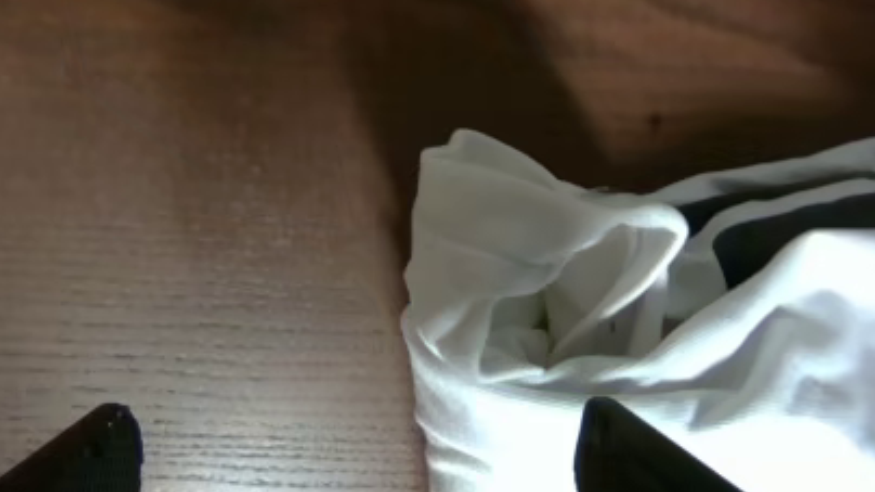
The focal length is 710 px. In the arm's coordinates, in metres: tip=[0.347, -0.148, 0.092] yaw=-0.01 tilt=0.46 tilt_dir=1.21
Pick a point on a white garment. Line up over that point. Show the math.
White garment: pixel (830, 376)
Going straight down, the gripper lands at: (277, 303)
Offset right in the picture ≈ 0.111 m
Offset up in the picture ≈ -0.006 m
Picture right, in the arm's axes = (cos(yaw), sin(yaw)) = (cos(-0.01), sin(-0.01)) = (1.000, -0.010)
Picture up, in the arm's axes = (-sin(yaw), cos(yaw)) = (0.010, 1.000)
Move = offset right × picture right + offset up × picture up = 0.111 × (1.000, -0.010) + (-0.006) × (0.010, 1.000) = (0.111, -0.007) m
Goal = tip + move = (0.347, -0.148) + (0.111, -0.007) = (0.458, -0.155) m
Length of the move = √(0.111² + (-0.007)²) = 0.111 m
Lined up to begin with (within 0.02 m)? 0.111 ≥ 0.02, so no
